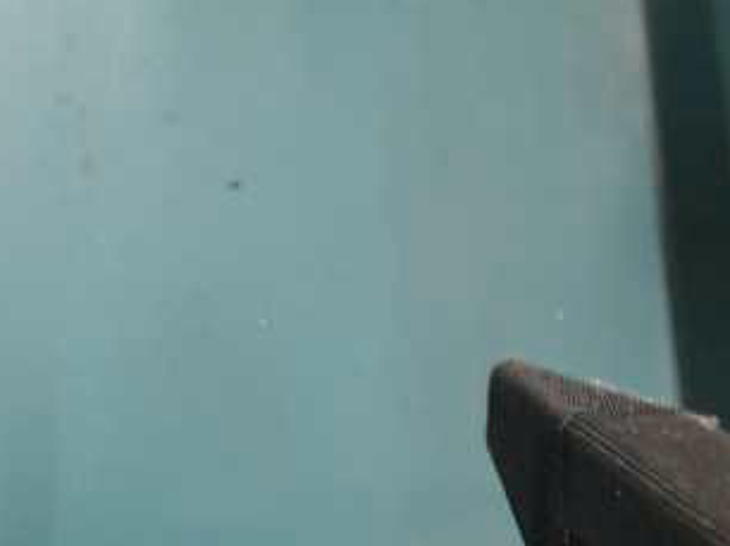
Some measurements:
Comparing the surface at (261, 280) with the surface at (728, 525), the object at greater depth is the surface at (261, 280).
Judging by eye, the surface at (134, 168) is 26.2 cm from the camera.
The straight-line distance between the surface at (728, 525) and the surface at (506, 3) is 19.3 cm.
The range from the camera to the surface at (75, 137) is 26.4 cm.
